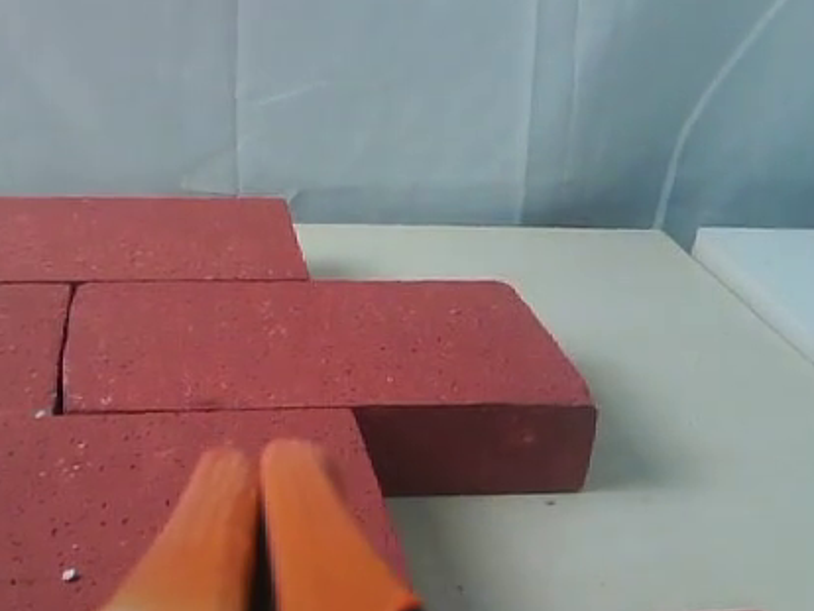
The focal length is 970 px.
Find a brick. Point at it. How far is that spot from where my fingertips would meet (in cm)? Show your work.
Where the fingertips would meet: at (264, 519), depth ≈ 12.0 cm
Brick: at (470, 401), depth ≈ 41.9 cm
Forward = object depth - fingertip depth = 41.9 - 12.0 = 29.9 cm
Right of the fingertips ≈ 8.8 cm
Down from the fingertips ≈ 2.9 cm
Distance = sqrt(forward^2 + right^2 + down^2) = sqrt(29.9^2 + 8.8^2 + 2.9^2) = 31.3 cm
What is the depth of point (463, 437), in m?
0.424
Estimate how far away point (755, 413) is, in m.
0.510
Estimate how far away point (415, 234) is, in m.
0.698
